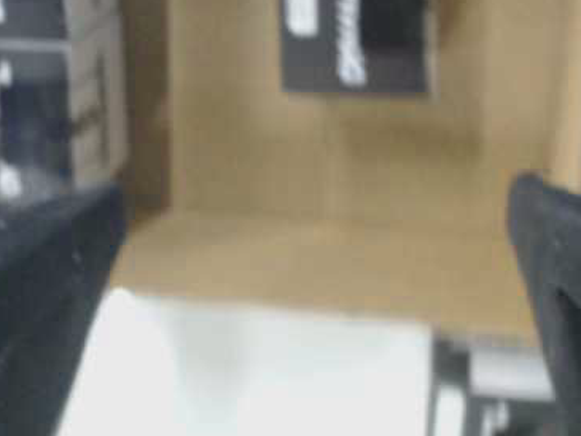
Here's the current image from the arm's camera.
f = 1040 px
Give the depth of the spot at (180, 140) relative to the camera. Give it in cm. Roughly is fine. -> 40 centimeters.
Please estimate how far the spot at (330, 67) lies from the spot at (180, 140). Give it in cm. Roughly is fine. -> 10 centimeters.
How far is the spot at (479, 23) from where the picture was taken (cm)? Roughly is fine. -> 36 centimeters.
